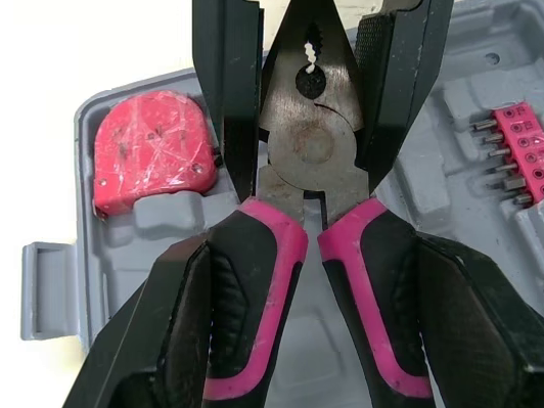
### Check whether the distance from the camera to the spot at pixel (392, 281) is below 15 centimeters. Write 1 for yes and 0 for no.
1

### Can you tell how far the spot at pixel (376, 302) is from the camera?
7.7 centimeters

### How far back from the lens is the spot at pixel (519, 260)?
16.7 centimeters

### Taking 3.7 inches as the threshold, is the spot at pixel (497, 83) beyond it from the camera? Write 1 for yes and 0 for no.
1

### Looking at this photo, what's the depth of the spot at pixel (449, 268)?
7.5 centimeters

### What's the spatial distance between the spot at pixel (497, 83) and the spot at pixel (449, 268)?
14.9 centimeters

